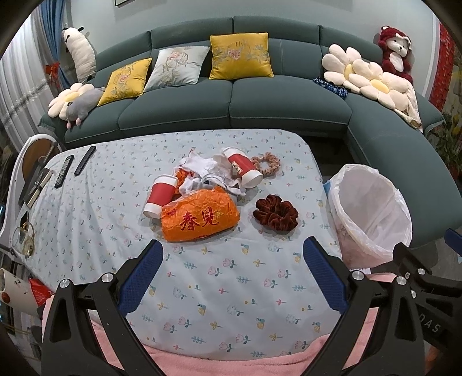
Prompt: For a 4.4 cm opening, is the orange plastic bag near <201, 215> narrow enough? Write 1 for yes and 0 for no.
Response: 0

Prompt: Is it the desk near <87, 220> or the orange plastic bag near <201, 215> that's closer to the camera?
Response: orange plastic bag

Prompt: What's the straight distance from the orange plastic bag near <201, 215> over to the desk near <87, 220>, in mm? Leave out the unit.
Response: 338

